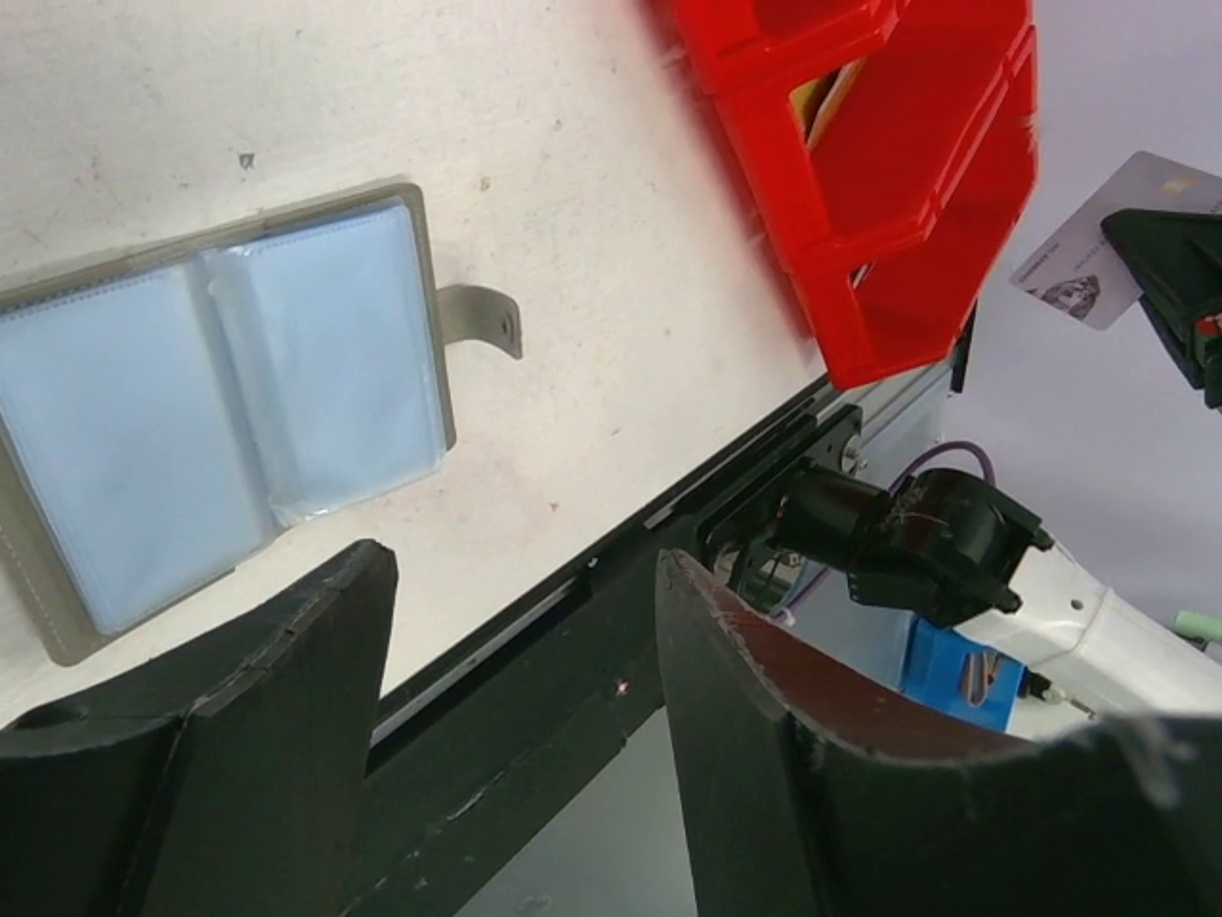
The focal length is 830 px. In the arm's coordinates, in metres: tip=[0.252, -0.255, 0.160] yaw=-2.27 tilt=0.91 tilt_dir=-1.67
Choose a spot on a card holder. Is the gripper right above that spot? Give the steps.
Card holder: pixel (186, 396)
Where the gripper would land: (180, 386)
Offset right in the image ≈ 0.002 m
Offset up in the image ≈ -0.004 m
Image right, in the arm's axes = (cos(yaw), sin(yaw)) = (cos(-2.27), sin(-2.27)) = (-0.644, -0.765)
Image up, in the arm's axes = (-sin(yaw), cos(yaw)) = (0.765, -0.644)
Move = offset right × image right + offset up × image up = 0.002 × (-0.644, -0.765) + (-0.004) × (0.765, -0.644) = (-0.004, 0.001) m
New position = tip + move = (0.252, -0.255) + (-0.004, 0.001) = (0.248, -0.254) m
Distance to move = √((-0.004)² + 0.001²) = 0.004 m
Lined up (within 0.02 m)? 0.004 < 0.02, so yes
